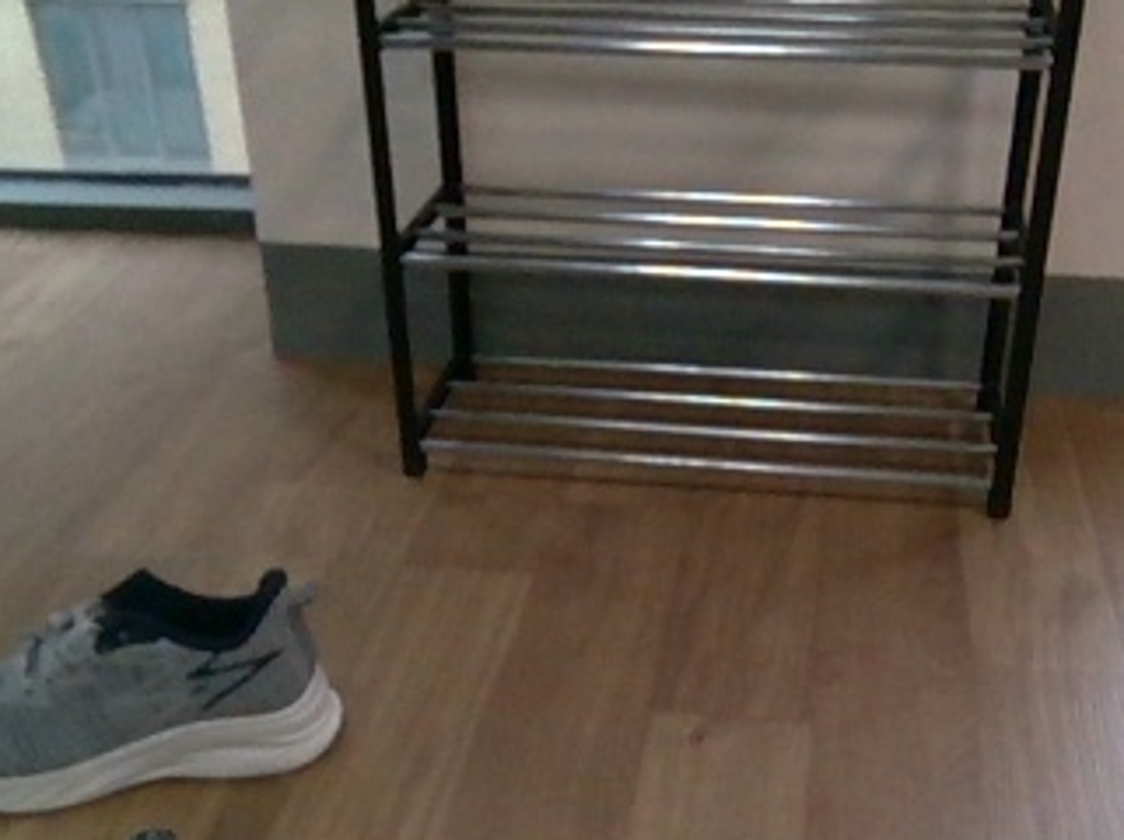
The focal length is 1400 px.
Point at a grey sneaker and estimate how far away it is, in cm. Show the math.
Position in the image: (148, 684)
Opposite edges: (96, 600), (126, 786)
Span in the image = sqrt((126 - 96)^2 + (786 - 600)^2) = 188 px
Actual span: about 11.6 cm
Distance = focal length * actual span / span in the image = 1400 * 11.6 / 188 = 86.4 cm
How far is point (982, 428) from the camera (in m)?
1.25
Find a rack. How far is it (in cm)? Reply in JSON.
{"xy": [498, 411], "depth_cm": 126.0}
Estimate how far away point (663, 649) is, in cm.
96.5
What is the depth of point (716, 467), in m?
1.15
